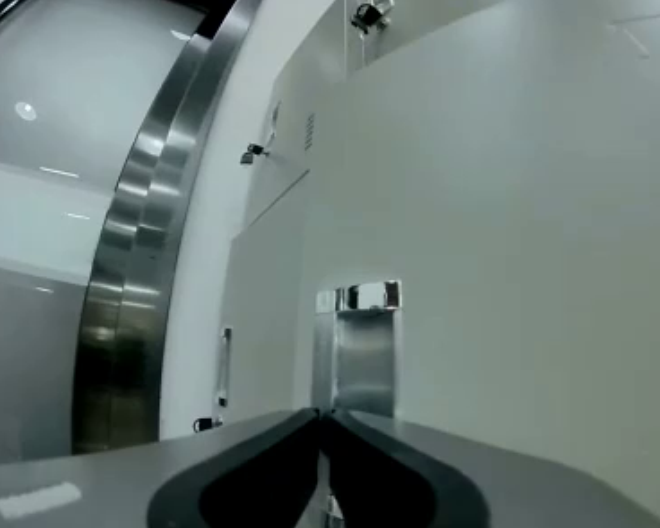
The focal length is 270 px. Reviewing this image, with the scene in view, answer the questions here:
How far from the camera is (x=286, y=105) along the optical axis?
46.9 cm

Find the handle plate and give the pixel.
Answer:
(364, 347)

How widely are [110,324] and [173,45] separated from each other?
947mm

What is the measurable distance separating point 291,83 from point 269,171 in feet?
0.698

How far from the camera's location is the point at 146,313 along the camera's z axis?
0.366m

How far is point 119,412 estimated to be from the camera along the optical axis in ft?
0.989

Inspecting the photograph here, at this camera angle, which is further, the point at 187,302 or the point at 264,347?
the point at 187,302

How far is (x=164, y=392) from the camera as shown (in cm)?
34.9

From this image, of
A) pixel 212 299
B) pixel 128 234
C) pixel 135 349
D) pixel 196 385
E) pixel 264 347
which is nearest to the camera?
pixel 264 347

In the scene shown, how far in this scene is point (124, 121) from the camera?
604 millimetres

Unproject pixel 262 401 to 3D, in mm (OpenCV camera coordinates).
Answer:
(-71, 143, 259)

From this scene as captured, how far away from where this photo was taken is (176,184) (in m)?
0.446

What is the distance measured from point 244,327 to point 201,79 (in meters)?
0.572

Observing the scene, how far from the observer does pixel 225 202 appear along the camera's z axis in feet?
1.634

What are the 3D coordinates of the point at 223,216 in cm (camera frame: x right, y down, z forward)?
(-20.0, -9.0, 48.7)

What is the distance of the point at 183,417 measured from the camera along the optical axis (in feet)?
1.157

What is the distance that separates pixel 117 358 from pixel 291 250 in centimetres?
30.8

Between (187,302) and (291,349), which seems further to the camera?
(187,302)
